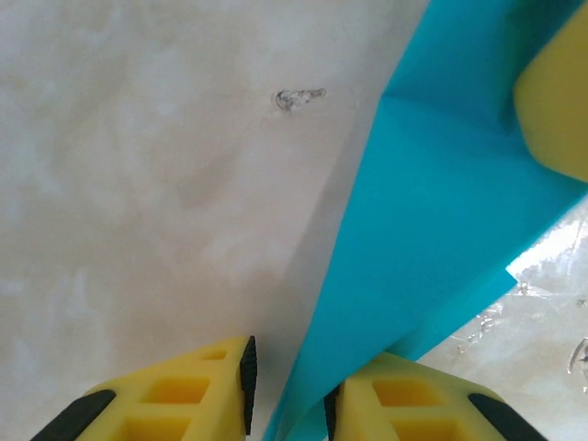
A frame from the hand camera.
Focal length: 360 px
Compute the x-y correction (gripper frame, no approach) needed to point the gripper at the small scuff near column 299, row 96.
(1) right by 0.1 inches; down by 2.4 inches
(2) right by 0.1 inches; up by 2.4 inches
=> 2
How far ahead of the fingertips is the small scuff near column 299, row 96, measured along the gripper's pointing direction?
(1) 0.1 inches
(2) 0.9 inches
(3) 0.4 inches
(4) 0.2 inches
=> 2
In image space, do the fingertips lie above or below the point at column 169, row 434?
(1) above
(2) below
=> 1
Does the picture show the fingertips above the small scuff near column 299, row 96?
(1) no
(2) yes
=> 1
